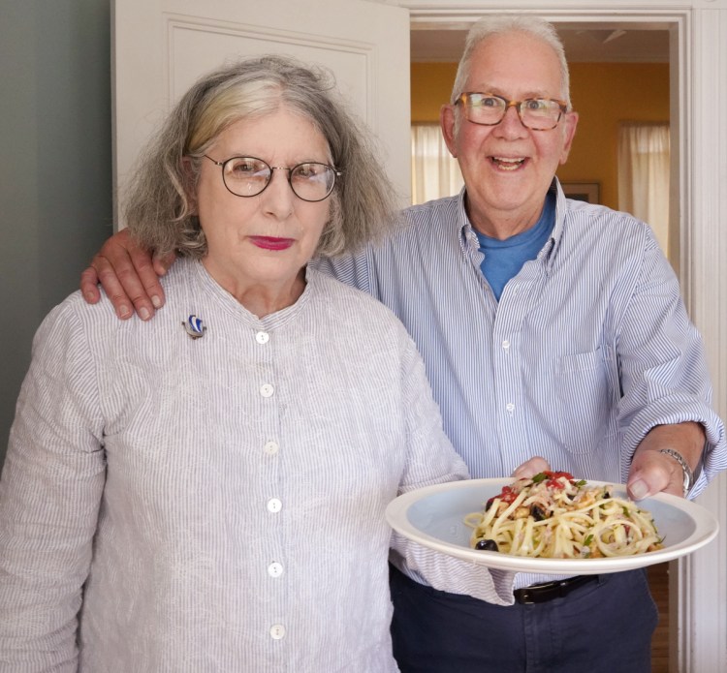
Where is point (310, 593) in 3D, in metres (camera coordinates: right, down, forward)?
(-0.08, 0.40, 1.32)

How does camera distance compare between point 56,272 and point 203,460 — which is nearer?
point 203,460

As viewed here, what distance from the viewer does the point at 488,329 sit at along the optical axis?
1.87 metres

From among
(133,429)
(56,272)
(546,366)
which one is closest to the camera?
(133,429)

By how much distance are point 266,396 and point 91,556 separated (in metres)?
0.38

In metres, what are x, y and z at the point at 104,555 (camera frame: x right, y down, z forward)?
(-0.41, 0.35, 1.34)

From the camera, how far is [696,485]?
1.65m

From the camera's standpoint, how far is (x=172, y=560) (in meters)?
1.27

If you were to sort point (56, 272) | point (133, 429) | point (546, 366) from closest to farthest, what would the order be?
point (133, 429) → point (546, 366) → point (56, 272)

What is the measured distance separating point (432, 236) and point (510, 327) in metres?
0.31

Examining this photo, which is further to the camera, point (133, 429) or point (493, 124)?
point (493, 124)

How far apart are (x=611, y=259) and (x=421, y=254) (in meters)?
0.43

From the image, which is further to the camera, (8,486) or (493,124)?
(493,124)

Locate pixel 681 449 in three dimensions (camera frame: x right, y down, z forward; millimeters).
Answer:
(586, 209, 1560)

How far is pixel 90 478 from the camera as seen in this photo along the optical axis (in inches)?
51.1

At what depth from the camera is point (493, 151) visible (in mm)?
1885

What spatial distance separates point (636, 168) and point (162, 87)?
598 cm

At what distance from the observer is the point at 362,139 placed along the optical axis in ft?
5.18

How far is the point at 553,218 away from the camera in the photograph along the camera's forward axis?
200cm

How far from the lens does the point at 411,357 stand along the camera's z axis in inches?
60.9

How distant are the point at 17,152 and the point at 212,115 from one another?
0.91m

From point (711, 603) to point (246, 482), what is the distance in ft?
7.15

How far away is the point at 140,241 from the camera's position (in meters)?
1.49
